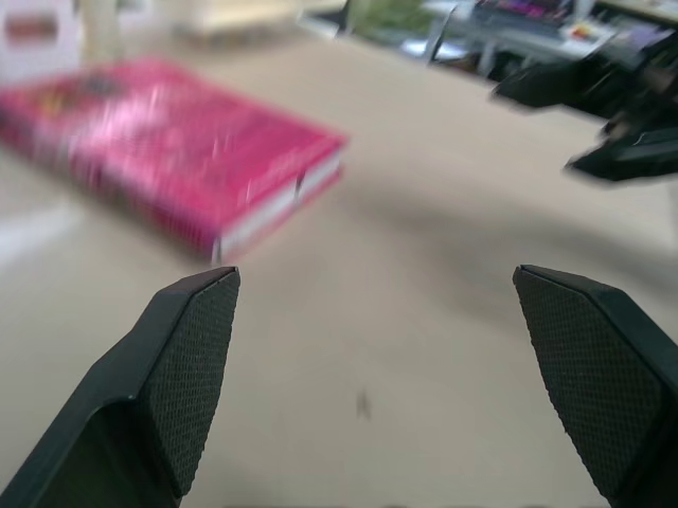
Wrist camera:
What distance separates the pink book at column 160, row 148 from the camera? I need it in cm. Looks like 28.2 cm.
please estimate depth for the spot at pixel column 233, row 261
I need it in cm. 24.5 cm from the camera.
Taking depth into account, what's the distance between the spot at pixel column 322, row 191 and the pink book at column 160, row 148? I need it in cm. Roughly 11.8 cm in a straight line.
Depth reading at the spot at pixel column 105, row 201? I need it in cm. Somewhere near 26.6 cm.
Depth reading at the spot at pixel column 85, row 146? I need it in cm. I'd say 26.8 cm.
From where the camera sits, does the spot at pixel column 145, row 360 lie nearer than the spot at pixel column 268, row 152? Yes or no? yes
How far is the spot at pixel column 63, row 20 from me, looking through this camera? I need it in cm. I'd estimate 33.6 cm.
